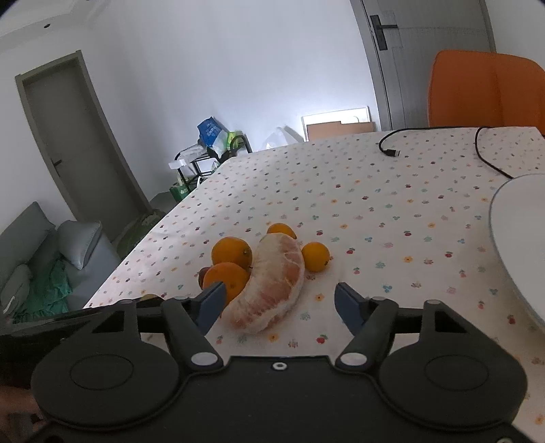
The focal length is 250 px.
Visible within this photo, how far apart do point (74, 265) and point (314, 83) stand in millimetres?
1920

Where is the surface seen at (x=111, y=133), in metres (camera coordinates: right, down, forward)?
(-1.711, -0.943, 2.040)

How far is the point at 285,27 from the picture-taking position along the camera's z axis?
1264mm

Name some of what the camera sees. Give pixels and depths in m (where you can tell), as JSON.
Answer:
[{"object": "white plate", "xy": [521, 245]}, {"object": "tabletop", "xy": [392, 204], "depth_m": 0.256}]

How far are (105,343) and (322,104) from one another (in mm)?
1732

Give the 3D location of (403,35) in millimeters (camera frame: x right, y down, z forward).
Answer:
(722, -1112, 1046)

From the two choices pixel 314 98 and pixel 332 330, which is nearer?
pixel 332 330

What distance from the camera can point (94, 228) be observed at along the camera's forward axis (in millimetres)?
1241

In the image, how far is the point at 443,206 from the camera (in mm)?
225

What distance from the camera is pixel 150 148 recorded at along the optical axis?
2.260 m

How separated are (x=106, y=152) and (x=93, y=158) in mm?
173

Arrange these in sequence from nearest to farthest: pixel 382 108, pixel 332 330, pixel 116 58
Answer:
pixel 332 330
pixel 382 108
pixel 116 58

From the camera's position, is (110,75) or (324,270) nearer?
(324,270)

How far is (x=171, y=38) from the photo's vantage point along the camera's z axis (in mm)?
1481

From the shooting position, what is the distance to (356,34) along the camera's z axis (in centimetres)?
116.0

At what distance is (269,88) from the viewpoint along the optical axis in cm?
157.8

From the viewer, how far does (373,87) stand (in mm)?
1341

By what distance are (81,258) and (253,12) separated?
188.3 centimetres
